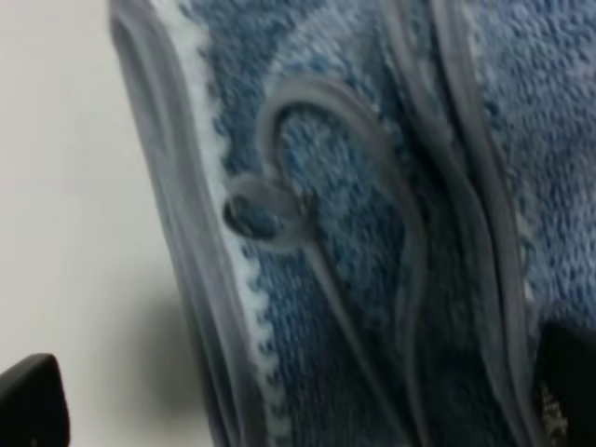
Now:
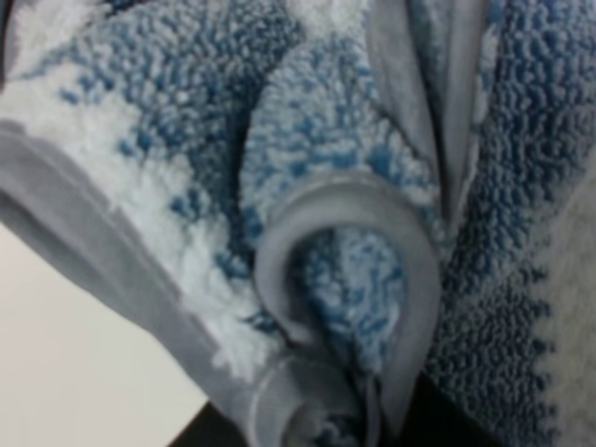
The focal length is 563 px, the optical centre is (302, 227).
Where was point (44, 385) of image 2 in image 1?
out of view
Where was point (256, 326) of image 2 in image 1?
moved
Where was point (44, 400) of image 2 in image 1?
out of view
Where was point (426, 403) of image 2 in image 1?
on the gripper
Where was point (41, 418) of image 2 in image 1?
out of view
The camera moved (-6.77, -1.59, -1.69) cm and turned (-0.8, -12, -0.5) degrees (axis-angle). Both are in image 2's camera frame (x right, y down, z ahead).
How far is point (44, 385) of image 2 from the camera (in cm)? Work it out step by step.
Same point in image 1: out of view, so can't triangulate
Depth by eye ≈ 18.7 cm
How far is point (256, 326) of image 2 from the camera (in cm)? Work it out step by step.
Same point in image 1: it moved, so can't triangulate
Depth by eye ≈ 8.2 cm
